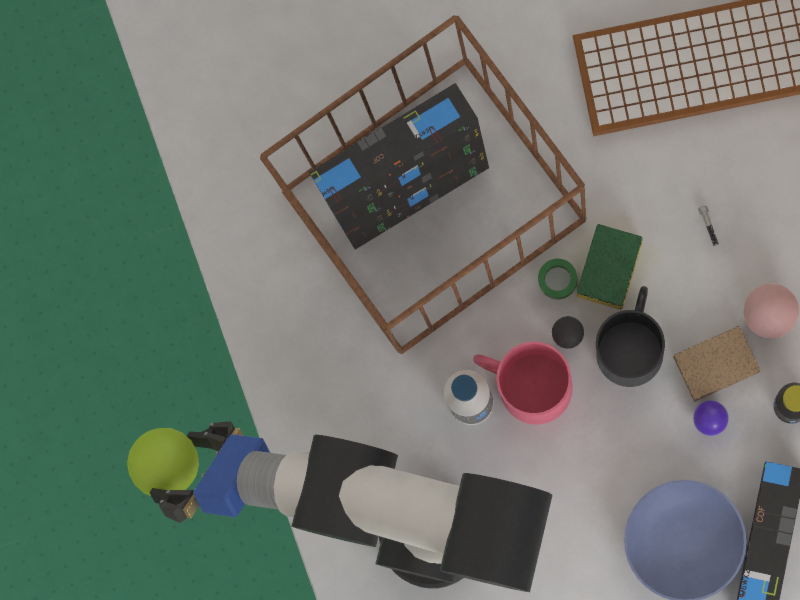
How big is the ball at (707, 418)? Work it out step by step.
Actual size ≈ 4.2 cm
Edge pixels: (693, 418), (728, 418)
Size in pixels = 728 - 693 = 35 px
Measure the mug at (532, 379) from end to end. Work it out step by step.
Actual size ≈ 9.8 cm
Edge pixels: (511, 349), (558, 416)
Size in pixels = √((558 - 511)² + (416 - 349)²) = 82 px
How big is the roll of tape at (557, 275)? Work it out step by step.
Actual size ≈ 5.0 cm
Edge pixels: (557, 259), (557, 299)
Size in pixels = 299 - 259 = 40 px
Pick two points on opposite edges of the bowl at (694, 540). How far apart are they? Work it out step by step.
Actual size ≈ 14.5 cm
Edge pixels: (624, 540), (745, 540)
Size in pixels = 745 - 624 = 121 px
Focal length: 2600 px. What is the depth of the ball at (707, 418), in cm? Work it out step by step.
Distance = focal length × actual size / size in pixels = 2600 × 4.2 / 35 = 312.0 cm
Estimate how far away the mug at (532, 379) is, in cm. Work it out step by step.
Distance = focal length × actual size / size in pixels = 2600 × 9.8 / 82 = 310.7 cm
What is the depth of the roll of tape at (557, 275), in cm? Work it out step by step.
Distance = focal length × actual size / size in pixels = 2600 × 5.0 / 40 = 325.0 cm
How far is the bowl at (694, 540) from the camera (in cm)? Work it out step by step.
Distance = focal length × actual size / size in pixels = 2600 × 14.5 / 121 = 311.6 cm
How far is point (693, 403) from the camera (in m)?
3.184
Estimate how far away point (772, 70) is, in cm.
322.0
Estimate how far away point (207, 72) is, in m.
3.295
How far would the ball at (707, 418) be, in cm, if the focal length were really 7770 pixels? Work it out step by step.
Distance = focal length × actual size / size in pixels = 7770 × 4.2 / 35 = 932.4 cm
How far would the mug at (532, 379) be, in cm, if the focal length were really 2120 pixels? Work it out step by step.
Distance = focal length × actual size / size in pixels = 2120 × 9.8 / 82 = 253.4 cm
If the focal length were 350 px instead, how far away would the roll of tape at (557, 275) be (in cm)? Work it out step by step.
Distance = focal length × actual size / size in pixels = 350 × 5.0 / 40 = 43.8 cm
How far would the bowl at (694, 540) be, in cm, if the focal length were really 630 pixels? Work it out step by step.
Distance = focal length × actual size / size in pixels = 630 × 14.5 / 121 = 75.5 cm
